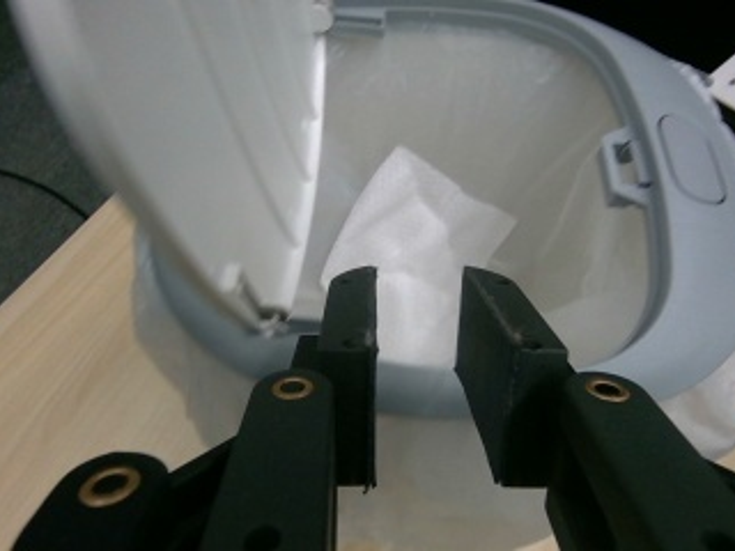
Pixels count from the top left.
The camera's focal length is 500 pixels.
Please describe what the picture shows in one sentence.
A black two-fingered gripper is positioned over an open, lined bin with a raised lid, and a crumpled piece of white tissue-like material is visible beyond its fingers.

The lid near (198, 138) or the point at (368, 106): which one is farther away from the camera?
The point at (368, 106)

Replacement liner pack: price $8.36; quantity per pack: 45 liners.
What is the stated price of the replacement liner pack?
$8.36

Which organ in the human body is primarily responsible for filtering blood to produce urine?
The kidney

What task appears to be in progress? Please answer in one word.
Disposal

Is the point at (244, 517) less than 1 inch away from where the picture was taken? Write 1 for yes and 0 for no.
0

